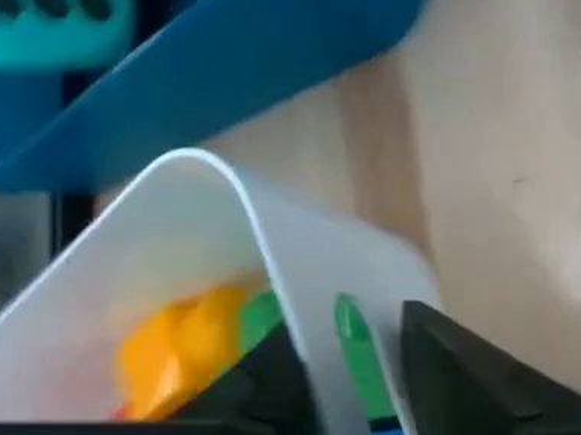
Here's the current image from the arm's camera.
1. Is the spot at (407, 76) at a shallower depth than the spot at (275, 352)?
no
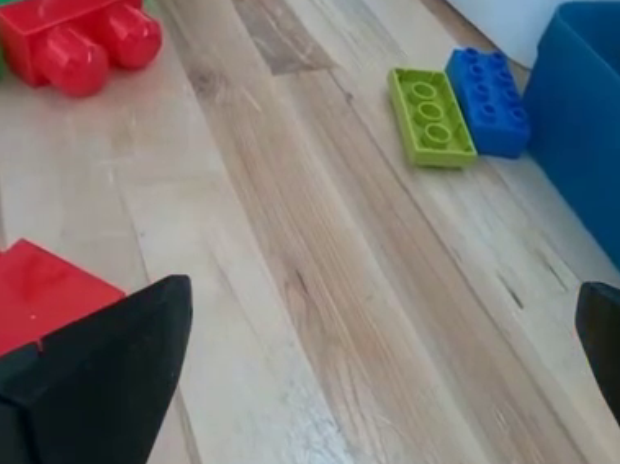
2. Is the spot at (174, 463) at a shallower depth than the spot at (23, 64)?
yes
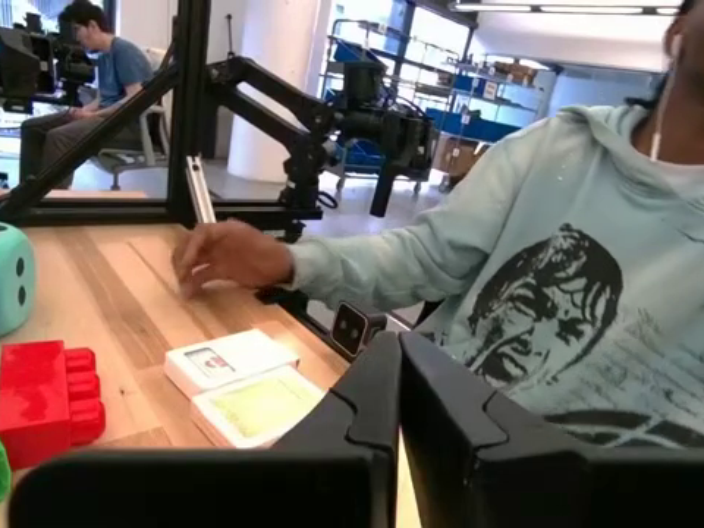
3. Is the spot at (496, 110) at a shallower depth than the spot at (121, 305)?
no
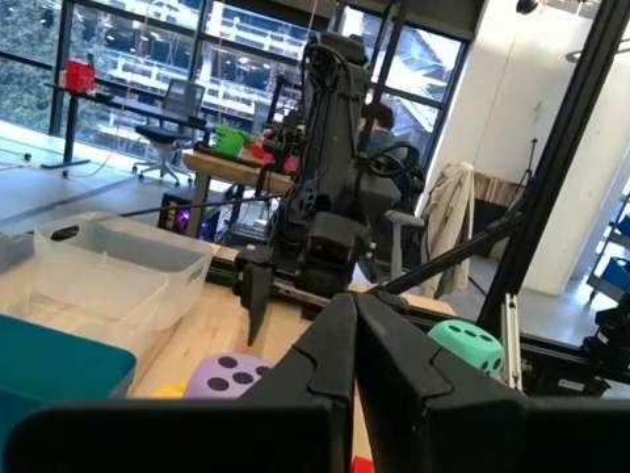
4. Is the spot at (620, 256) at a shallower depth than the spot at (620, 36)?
no
